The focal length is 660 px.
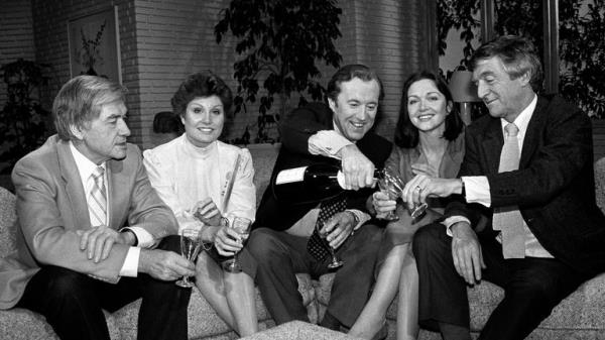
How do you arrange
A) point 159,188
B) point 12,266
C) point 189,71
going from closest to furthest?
point 12,266 < point 159,188 < point 189,71

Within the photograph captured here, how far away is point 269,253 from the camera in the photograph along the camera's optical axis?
253 cm

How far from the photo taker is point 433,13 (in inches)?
309

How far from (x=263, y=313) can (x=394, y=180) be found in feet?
2.60

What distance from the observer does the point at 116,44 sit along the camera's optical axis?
7000 millimetres

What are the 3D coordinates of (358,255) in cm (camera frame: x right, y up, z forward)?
(22, -33, 258)

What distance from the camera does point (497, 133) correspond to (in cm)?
253

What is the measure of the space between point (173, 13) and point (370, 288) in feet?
16.9

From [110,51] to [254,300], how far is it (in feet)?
17.4

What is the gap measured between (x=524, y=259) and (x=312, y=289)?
83cm

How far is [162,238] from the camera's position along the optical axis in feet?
8.02

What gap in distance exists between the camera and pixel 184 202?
2.76 meters

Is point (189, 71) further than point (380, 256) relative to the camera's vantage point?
Yes

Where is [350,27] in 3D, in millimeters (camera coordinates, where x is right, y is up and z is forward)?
(530, 1574, 7332)

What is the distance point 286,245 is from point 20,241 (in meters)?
0.99

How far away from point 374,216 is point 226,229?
0.79 m

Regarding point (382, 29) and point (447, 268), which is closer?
point (447, 268)

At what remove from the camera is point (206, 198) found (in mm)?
2648

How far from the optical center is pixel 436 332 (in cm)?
254

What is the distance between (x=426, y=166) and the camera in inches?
108

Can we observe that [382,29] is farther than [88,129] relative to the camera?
Yes

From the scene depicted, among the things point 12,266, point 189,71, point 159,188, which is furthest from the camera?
point 189,71

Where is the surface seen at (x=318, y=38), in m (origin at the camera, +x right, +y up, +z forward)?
(0.15, 1.29, 6.54)
